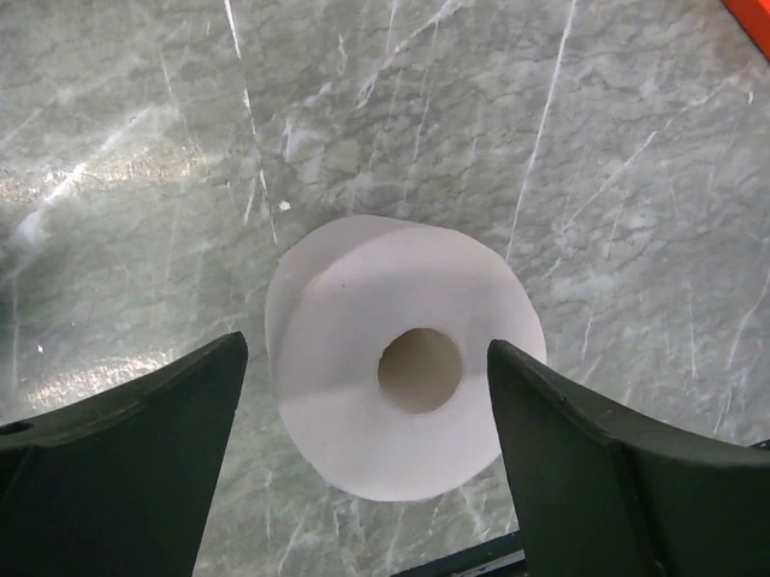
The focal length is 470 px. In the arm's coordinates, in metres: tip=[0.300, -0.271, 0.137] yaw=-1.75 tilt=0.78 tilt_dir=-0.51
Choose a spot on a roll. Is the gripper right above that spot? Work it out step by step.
Roll: pixel (386, 309)
Spot straight below the gripper: (348, 331)
Offset right in the image ~ 0.014 m
Offset up in the image ~ 0.008 m
Image right, in the arm's axes = (cos(yaw), sin(yaw)) = (cos(-1.75), sin(-1.75)) = (-0.178, -0.984)
Image up, in the arm's axes = (-sin(yaw), cos(yaw)) = (0.984, -0.178)
Move = offset right * image right + offset up * image up = 0.014 * (-0.178, -0.984) + 0.008 * (0.984, -0.178) = (0.005, -0.015) m
Target = tip + move = (0.300, -0.271) + (0.005, -0.015) = (0.305, -0.286) m
Length of the move = sqrt(0.005**2 + (-0.015)**2) = 0.016 m
Lined up (within 0.02 m)? 0.016 < 0.02, so yes
